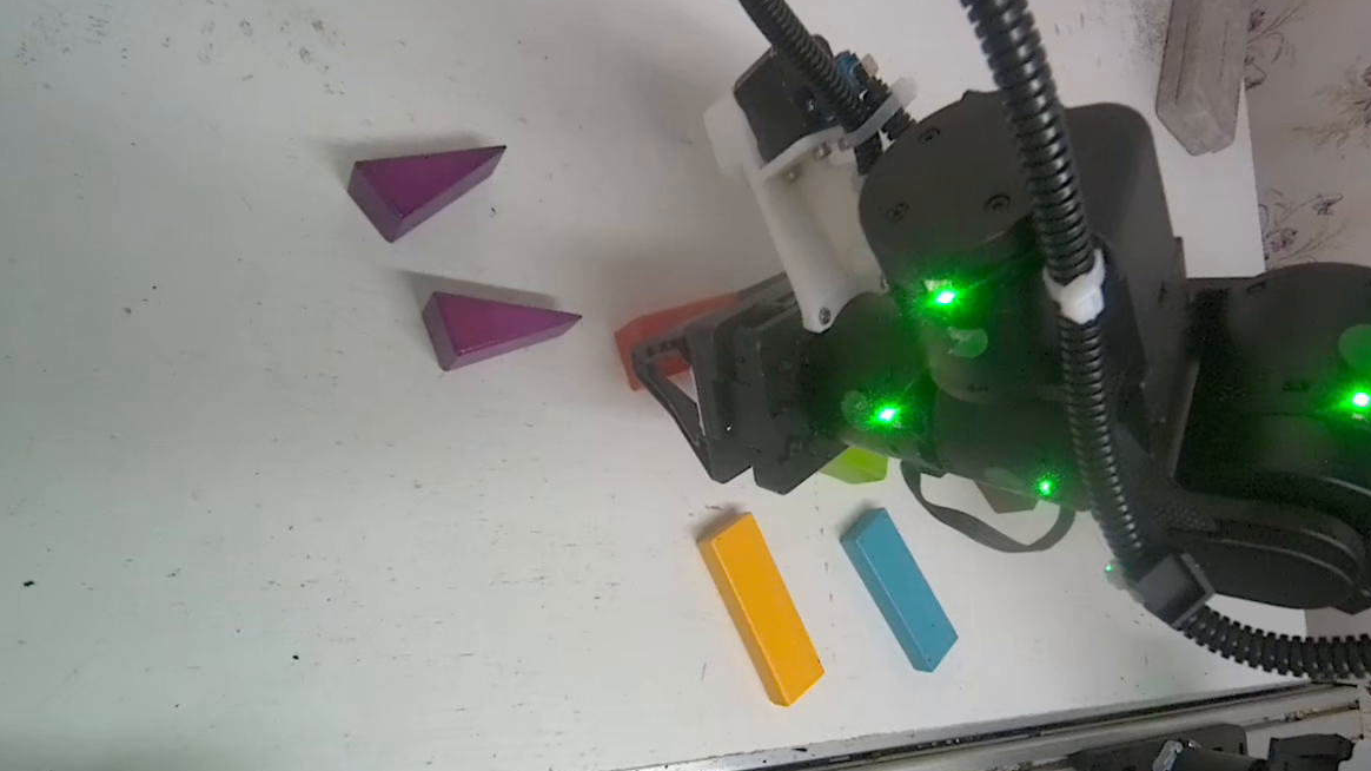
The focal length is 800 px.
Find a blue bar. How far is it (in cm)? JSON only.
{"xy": [874, 544], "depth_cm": 44.9}
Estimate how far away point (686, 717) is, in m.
0.39
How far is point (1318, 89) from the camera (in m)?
0.82
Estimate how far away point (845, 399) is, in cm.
28.3
